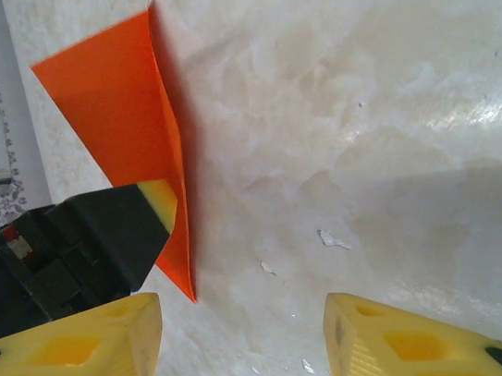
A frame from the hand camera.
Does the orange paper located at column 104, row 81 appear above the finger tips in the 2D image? Yes.
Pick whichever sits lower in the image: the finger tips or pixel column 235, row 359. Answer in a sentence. In the image, pixel column 235, row 359 appears lower than the finger tips.
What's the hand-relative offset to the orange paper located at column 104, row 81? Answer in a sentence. In gripper coordinates, the offset from the fingertips to the orange paper is 91 millimetres left, 23 millimetres up and 176 millimetres forward.
